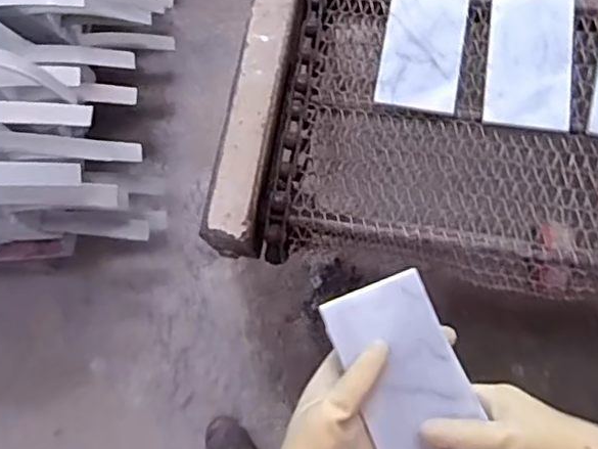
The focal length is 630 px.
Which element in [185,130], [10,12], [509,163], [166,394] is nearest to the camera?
[509,163]

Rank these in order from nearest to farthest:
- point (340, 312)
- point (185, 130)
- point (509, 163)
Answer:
point (340, 312) < point (509, 163) < point (185, 130)

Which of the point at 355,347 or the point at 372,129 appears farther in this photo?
the point at 372,129

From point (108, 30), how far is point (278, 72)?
0.86m

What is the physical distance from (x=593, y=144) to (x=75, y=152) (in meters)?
0.81

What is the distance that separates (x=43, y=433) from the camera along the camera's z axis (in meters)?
1.35

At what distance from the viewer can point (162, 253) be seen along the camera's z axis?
1.39 metres

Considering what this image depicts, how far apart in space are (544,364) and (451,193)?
86.5 cm

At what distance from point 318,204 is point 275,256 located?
68 mm

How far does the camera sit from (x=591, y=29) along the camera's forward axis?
0.64 m

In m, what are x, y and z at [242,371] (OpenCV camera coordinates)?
(-0.122, 0.295, 1.356)

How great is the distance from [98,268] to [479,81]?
103.2 cm

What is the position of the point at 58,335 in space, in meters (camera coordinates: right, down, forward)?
(-0.530, 0.237, 1.392)

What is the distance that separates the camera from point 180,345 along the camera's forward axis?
1.38 meters

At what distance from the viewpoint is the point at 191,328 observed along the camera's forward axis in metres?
1.39

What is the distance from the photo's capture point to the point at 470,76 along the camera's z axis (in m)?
0.65

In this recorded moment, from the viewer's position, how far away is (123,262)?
1.40m

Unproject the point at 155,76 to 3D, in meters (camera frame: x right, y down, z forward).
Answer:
(-0.355, -0.367, 1.491)

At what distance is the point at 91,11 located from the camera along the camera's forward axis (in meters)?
1.20

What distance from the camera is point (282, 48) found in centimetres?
65.2

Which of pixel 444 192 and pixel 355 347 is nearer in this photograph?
pixel 355 347

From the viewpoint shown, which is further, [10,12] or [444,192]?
[10,12]

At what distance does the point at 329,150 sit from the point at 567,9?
281mm
